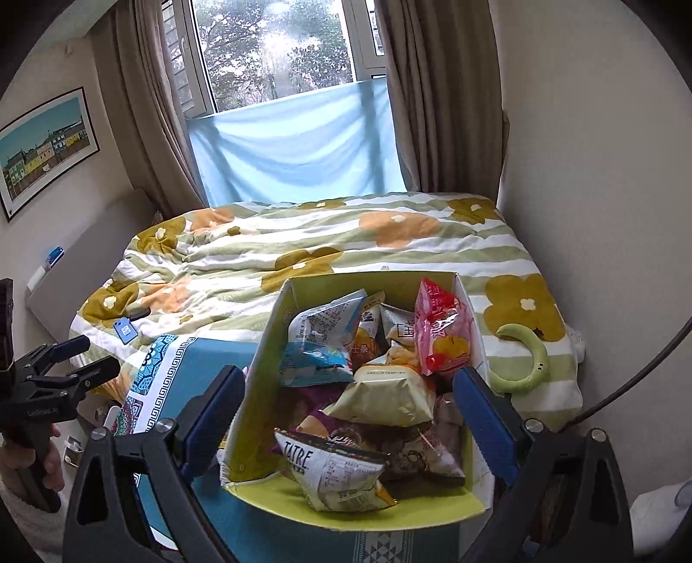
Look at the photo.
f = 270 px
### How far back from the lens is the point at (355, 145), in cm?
It's roughly 126.6 centimeters from the lens.

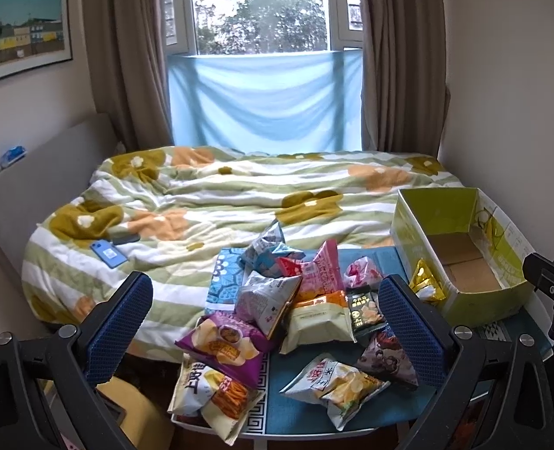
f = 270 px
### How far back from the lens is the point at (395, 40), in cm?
It's roughly 111.1 centimeters from the lens.

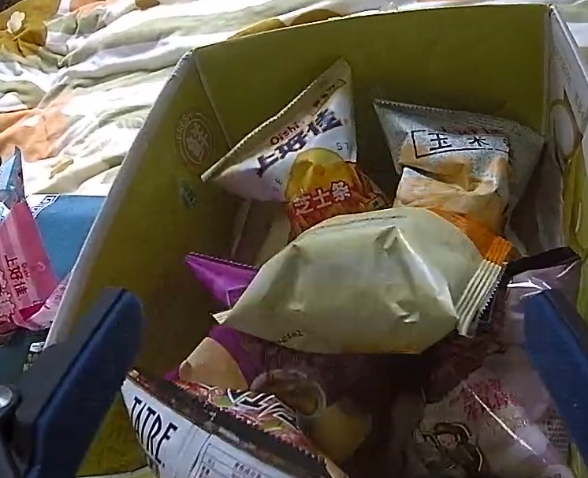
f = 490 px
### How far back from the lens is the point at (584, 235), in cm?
It's roughly 19.5 centimeters from the lens.

